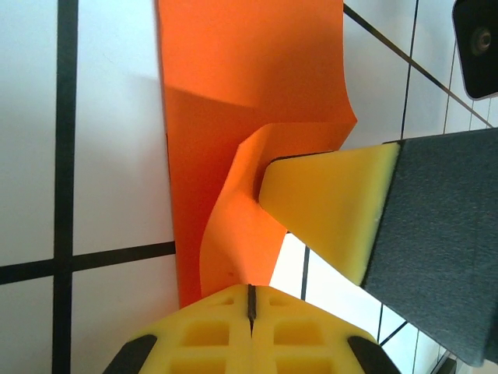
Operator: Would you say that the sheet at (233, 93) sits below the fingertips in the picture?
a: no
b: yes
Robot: a: no
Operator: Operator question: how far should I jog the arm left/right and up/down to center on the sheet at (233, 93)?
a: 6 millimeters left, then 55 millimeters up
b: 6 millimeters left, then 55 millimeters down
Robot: a: 6 millimeters left, then 55 millimeters up
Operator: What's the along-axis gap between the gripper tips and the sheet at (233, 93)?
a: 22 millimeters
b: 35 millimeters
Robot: b: 35 millimeters
